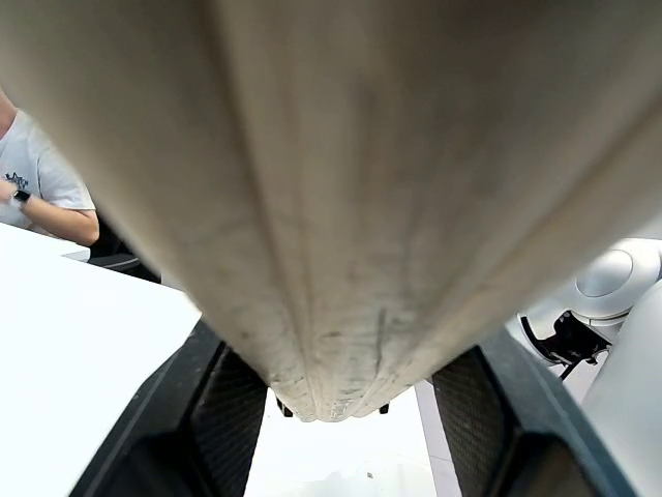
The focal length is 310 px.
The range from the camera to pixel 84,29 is 0.031 m.
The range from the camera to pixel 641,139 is 0.039 m.
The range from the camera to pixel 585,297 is 0.266 m.
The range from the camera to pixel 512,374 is 0.057 m.
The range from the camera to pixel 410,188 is 0.039 m.
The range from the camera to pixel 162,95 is 0.035 m.
